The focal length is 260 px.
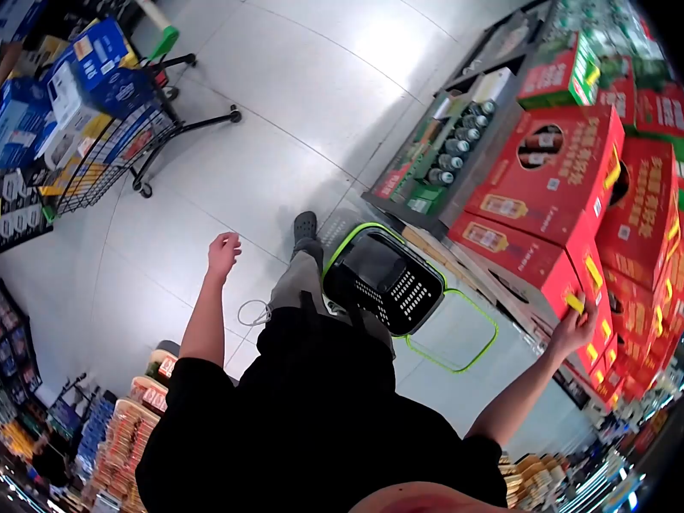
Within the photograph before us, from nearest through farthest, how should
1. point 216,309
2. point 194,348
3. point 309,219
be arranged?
point 194,348, point 216,309, point 309,219

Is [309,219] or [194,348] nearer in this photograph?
[194,348]

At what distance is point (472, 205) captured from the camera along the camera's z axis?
57.0 centimetres

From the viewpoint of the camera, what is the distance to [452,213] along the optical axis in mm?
593

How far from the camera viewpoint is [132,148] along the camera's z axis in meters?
0.683

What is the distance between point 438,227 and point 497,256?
200mm

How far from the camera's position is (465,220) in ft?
1.865

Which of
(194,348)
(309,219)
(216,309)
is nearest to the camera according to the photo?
(194,348)

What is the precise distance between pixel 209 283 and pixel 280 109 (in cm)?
111.7

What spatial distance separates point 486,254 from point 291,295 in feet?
1.656

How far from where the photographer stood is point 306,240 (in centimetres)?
131.8

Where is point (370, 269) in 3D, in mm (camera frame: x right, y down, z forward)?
(167, 76, 1509)

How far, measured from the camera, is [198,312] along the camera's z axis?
0.454 m

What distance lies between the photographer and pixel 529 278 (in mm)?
335

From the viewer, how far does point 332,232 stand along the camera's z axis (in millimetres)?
1453

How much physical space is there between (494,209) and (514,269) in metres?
0.171

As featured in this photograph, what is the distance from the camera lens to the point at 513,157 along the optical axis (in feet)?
1.660

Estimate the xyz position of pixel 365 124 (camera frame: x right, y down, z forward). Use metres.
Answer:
(0.140, -0.717, 1.306)

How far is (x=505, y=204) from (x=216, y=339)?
25.01 inches

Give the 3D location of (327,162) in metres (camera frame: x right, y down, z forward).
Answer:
(-0.071, -0.496, 1.327)

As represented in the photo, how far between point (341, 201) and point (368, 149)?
0.323 metres

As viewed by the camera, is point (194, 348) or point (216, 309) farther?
point (216, 309)
